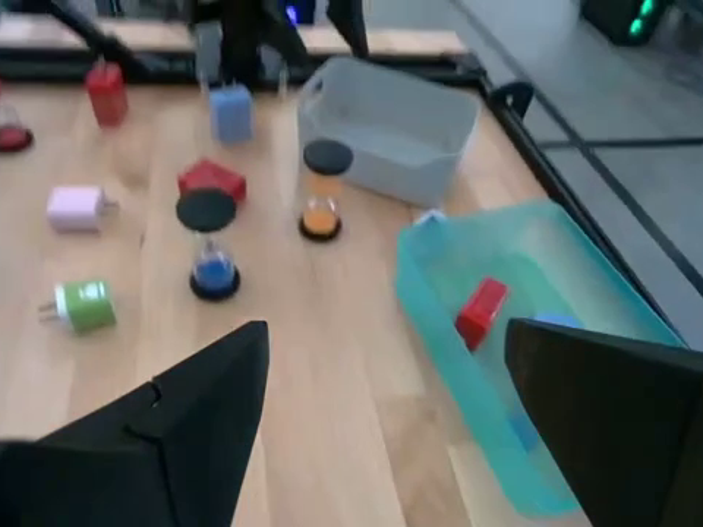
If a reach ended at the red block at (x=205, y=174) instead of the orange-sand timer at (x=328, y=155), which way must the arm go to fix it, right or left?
right
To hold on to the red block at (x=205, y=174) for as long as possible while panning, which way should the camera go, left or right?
left
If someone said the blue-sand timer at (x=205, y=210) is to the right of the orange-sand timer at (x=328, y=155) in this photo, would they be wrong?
yes
